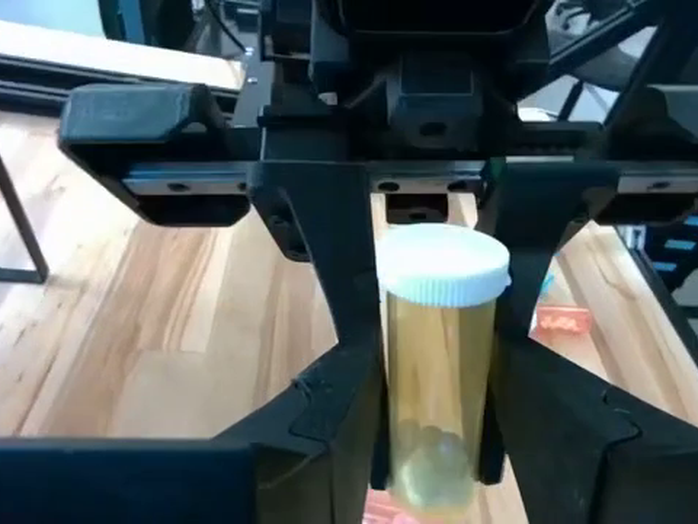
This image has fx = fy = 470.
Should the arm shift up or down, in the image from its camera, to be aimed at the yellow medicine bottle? up
